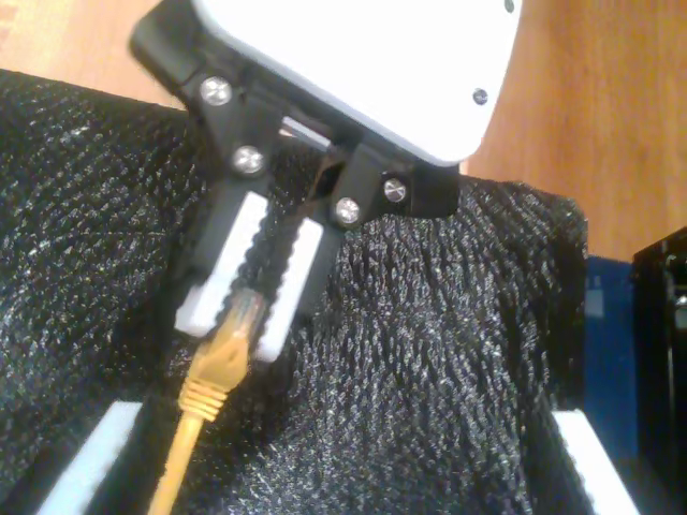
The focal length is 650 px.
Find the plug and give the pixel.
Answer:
(245, 311)

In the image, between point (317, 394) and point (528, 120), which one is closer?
point (317, 394)

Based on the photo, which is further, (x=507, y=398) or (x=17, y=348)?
(x=507, y=398)

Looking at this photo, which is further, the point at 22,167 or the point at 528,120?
the point at 528,120

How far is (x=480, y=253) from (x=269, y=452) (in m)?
0.220

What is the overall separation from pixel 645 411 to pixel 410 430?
0.710 ft

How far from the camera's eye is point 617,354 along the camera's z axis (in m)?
0.573

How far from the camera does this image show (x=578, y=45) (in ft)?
5.687

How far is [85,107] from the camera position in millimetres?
471

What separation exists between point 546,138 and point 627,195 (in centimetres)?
24.4

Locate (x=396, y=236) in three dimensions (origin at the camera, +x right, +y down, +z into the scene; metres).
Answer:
(0.035, -0.014, 0.505)

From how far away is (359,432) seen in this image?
1.514ft

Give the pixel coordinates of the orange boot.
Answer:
(213,376)

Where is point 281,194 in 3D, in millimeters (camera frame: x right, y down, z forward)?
(-52, -45, 490)

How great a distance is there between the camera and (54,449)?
16.09 inches

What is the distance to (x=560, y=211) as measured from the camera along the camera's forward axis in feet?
1.812

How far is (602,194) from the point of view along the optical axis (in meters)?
1.611

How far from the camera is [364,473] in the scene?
45.5 centimetres

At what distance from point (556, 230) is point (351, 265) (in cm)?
18.1
